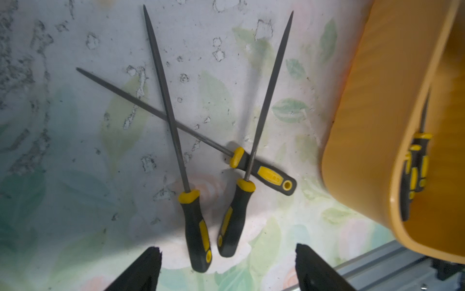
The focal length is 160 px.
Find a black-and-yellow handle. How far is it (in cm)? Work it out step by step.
Position in the image: (197, 238)
Endpoints: (188, 192), (204, 272)
Size in the image = √((204 - 188)² + (272 - 192)²) = 82 px
Actual size ≈ 5.7 cm
Distance = focal length × actual size / size in the image = 160 × 5.7 / 82 = 11.1 cm
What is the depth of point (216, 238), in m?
0.138
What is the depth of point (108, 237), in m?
0.116
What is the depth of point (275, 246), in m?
0.155
